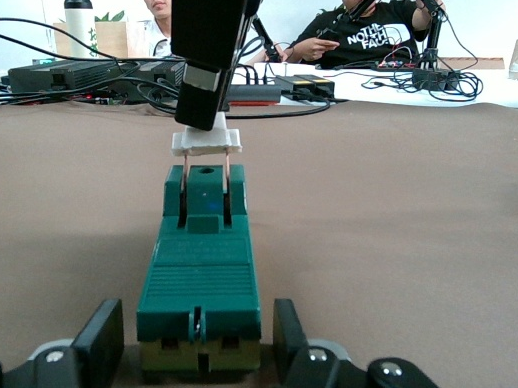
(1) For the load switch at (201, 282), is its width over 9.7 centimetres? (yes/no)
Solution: No
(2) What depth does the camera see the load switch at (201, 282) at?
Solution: 145 millimetres from the camera.
